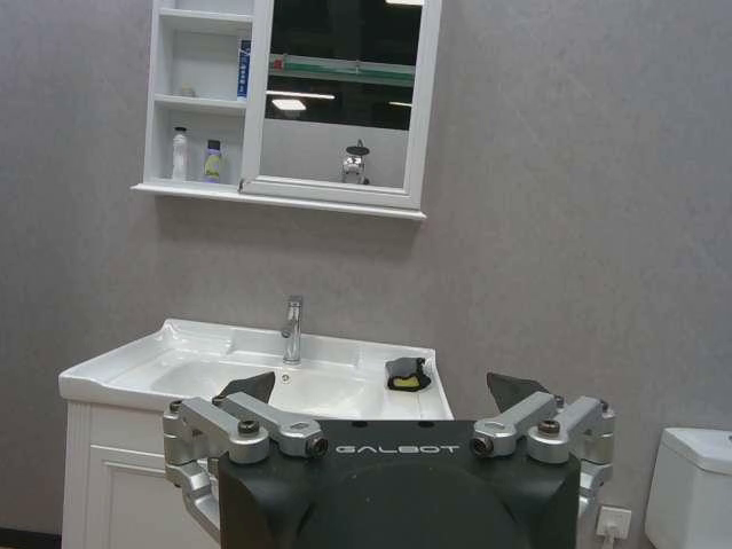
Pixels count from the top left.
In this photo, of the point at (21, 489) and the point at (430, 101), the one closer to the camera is the point at (430, 101).
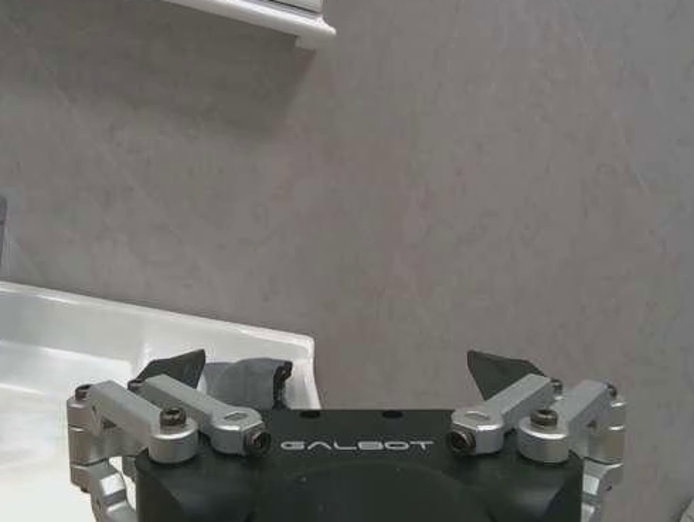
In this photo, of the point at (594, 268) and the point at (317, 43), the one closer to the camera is the point at (317, 43).
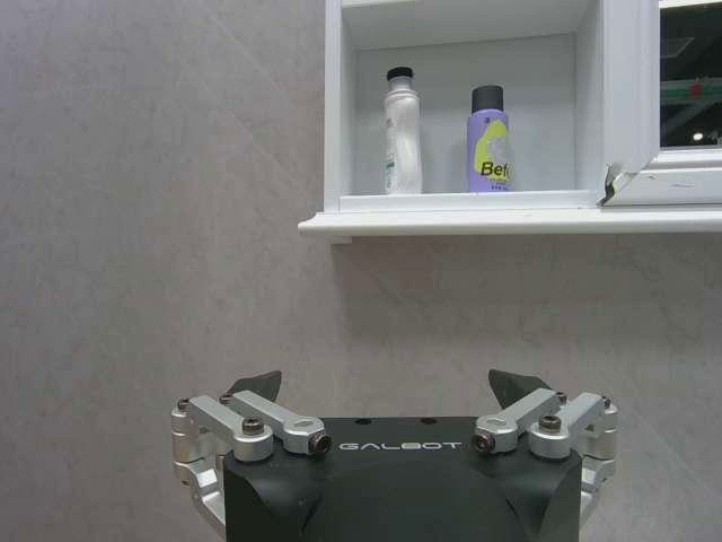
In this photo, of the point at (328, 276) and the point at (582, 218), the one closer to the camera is the point at (582, 218).
